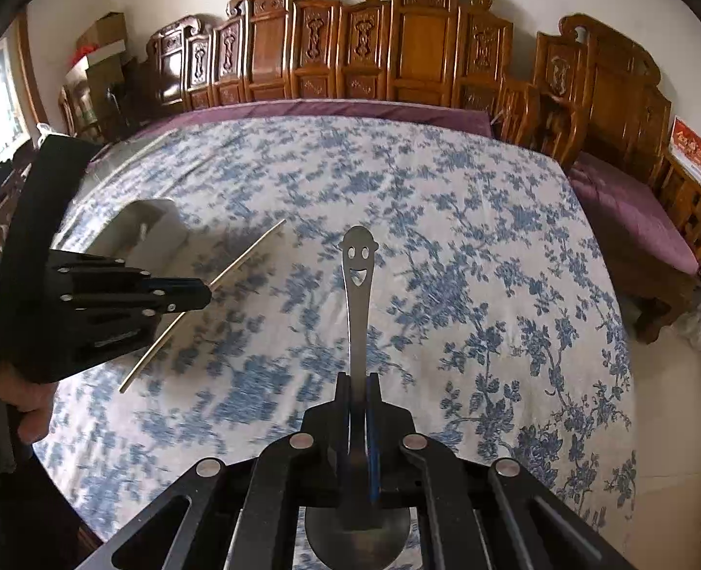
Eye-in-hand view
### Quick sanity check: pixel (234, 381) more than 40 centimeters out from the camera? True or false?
false

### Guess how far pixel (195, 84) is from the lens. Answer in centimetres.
122.9

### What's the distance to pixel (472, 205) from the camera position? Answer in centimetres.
36.7

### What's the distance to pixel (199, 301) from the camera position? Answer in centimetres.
19.4

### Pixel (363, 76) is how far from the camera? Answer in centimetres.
103.6

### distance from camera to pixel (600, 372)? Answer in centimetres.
20.4

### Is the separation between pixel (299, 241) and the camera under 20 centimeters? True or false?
false

